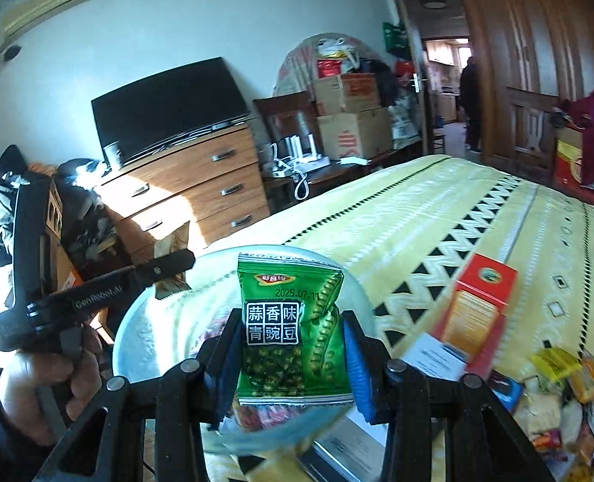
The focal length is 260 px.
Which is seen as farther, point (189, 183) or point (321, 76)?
point (321, 76)

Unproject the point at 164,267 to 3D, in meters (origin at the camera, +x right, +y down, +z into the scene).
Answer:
(-0.104, 0.020, 0.185)

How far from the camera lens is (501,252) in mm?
489

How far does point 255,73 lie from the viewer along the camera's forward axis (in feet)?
4.74

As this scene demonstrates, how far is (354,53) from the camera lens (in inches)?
57.51

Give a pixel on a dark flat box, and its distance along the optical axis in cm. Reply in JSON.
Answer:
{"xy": [345, 460], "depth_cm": 14.3}

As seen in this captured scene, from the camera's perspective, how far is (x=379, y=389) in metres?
0.07

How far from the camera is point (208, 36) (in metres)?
1.20

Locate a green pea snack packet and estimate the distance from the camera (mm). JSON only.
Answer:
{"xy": [290, 329], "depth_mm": 104}

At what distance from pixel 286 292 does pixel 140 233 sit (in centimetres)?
117.0

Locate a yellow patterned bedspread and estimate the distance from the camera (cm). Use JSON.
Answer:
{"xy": [443, 206], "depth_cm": 70.5}

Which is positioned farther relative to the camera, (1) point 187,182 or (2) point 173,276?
(1) point 187,182

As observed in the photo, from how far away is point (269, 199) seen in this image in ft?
4.98

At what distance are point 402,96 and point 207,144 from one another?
1.68m

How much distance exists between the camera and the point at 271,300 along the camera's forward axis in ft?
0.36

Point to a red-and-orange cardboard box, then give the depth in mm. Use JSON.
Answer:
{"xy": [481, 303], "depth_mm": 246}

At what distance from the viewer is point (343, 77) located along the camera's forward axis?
1398 millimetres

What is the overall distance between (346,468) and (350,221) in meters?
0.63

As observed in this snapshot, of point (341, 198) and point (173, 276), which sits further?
point (341, 198)

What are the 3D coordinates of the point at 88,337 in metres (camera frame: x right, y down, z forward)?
(-0.158, 0.071, 0.140)

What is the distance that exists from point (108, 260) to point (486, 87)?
8.541ft
